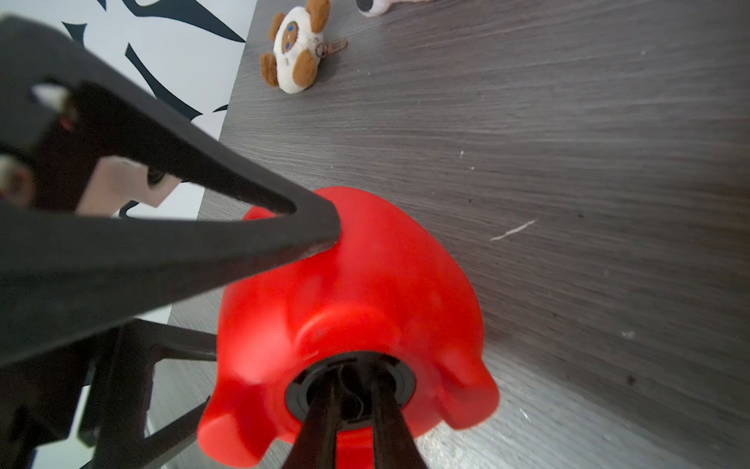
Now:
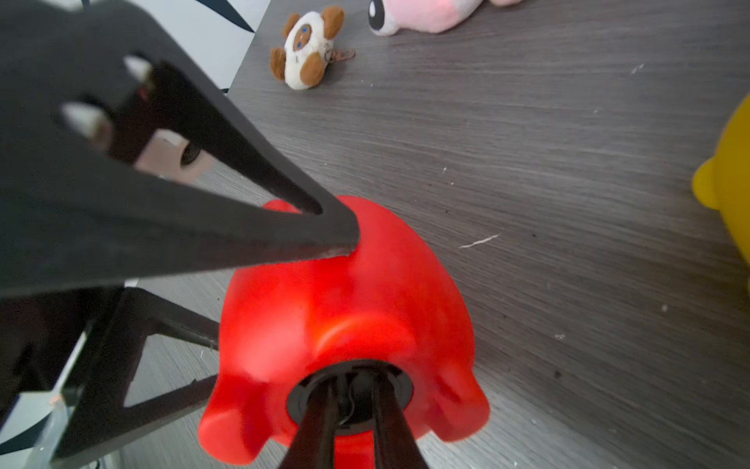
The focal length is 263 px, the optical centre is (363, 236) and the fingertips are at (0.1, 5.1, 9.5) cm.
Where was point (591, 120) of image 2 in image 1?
[639, 64]
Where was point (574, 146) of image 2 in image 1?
[619, 101]
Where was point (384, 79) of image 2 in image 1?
[381, 64]
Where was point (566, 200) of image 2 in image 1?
[617, 168]
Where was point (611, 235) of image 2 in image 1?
[684, 204]
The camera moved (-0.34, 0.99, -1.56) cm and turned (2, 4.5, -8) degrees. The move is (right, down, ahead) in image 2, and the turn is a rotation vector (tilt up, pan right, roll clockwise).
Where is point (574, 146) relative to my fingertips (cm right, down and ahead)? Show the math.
Same point in image 1: (619, 101)
Lens distortion: small
Corrected for the turn = (619, 101) rotated by (-2, -4.5, 8) degrees = (592, 154)
Disparity in x = 592 - 574 = 18 px
Pixels from centre = 592 - 363 = 229 px
Depth = (focal length * move right - pixels from centre * move ahead) / disparity = (263 * (-0.34) - 229 * (-1.56)) / 18 = (-89.42 - (-357.24)) / 18 = 267.82 / 18 = 14.9 cm
Right of the camera: about 12.0 cm
Down from the camera: about -4.8 cm
Offset = (right, down, depth) - fingertips = (12.0, -4.8, 14.9) - (0.1, 5.1, 9.5) = (11.9, -9.9, 5.4) cm
Would the fingertips close on that exact spot? no
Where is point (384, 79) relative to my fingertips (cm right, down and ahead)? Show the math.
Same point in image 1: (381, 64)
Lens distortion: small
Corrected for the turn = (381, 64) rotated by (-2, -4.5, 8) degrees = (383, 80)
Disparity in x = 383 - 384 = -1 px, too small to triangulate
Depth by eye: about 25.0 cm
Right of the camera: about 2.0 cm
Down from the camera: about -13.9 cm
Offset = (right, down, depth) - fingertips = (2.0, -13.9, 25.0) - (0.1, 5.1, 9.5) = (1.9, -19.0, 15.5) cm
Would the fingertips close on that exact spot? no
